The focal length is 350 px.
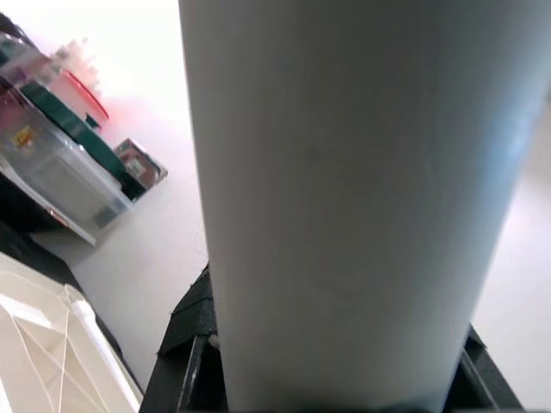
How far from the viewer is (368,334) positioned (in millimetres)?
59

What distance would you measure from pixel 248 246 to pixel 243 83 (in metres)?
0.024

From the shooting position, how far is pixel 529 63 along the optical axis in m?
0.046

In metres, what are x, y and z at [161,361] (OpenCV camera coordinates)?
(-0.022, 0.030, 0.069)

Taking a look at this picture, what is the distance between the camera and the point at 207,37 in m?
0.046

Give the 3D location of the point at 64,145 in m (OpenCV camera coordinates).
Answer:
(-0.480, -0.140, 0.793)

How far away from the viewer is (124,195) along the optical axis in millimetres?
947

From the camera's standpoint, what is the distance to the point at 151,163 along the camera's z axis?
1.054 metres

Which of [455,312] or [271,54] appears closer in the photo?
[271,54]

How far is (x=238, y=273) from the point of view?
0.190 feet

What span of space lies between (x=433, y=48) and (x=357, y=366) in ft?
0.168

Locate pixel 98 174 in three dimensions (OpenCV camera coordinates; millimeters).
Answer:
(-437, -82, 864)

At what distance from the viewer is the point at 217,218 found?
57 millimetres

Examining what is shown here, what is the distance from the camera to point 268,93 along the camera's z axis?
4.4 cm

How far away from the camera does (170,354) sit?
6.9 cm
